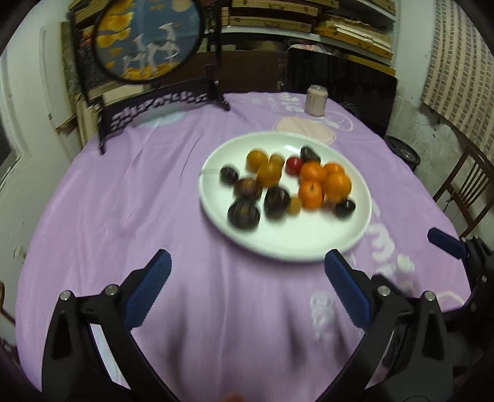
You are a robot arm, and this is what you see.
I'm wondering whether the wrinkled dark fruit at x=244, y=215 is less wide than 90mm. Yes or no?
yes
